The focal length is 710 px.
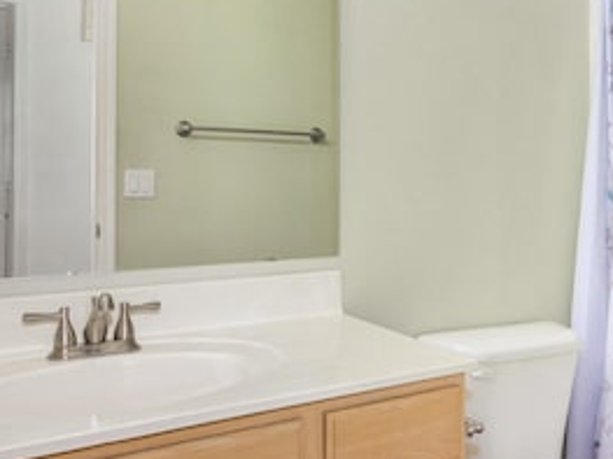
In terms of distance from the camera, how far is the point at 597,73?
1.97m

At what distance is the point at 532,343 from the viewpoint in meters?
1.74

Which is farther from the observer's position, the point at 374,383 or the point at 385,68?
the point at 385,68

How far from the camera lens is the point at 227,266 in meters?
1.65

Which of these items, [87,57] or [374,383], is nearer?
[374,383]

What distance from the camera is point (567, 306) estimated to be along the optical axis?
6.79 feet

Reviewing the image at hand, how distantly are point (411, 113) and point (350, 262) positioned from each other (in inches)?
16.4

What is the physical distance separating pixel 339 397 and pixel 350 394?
0.02 metres

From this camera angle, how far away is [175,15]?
1604 mm

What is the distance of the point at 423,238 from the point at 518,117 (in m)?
0.48

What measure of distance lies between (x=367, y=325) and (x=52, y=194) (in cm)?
69

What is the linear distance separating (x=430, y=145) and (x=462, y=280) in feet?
1.26

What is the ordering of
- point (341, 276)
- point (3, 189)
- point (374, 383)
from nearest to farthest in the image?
point (374, 383) → point (3, 189) → point (341, 276)

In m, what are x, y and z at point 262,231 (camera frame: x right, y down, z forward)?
(-0.09, 0.00, 1.68)

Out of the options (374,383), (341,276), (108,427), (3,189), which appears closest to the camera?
(108,427)

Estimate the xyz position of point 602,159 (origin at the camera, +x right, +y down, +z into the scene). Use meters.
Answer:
(0.87, -0.20, 1.95)

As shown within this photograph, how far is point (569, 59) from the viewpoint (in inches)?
80.0

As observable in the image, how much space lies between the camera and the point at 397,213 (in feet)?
5.95

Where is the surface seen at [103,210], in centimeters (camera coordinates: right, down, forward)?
(-40, -4, 155)

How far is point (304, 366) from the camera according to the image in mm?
1269

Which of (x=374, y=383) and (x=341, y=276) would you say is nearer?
(x=374, y=383)

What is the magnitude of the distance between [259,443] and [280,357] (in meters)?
0.27

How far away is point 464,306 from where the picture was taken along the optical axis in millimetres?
1919
